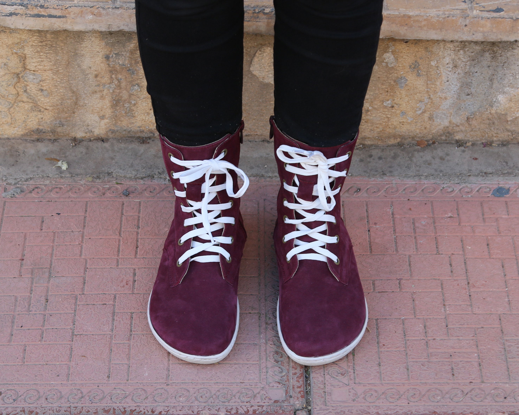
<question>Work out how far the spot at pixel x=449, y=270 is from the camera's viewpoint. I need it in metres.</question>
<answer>around 0.907 m</answer>
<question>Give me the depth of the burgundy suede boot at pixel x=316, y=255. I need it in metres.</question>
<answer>around 0.842 m</answer>
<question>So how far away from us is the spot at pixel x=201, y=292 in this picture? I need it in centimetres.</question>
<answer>around 82.6 cm</answer>
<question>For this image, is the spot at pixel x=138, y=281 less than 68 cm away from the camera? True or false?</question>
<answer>false</answer>
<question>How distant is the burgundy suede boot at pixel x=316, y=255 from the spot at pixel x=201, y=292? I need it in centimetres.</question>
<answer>around 14.5 cm</answer>
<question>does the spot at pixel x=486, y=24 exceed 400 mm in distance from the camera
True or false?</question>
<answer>true</answer>
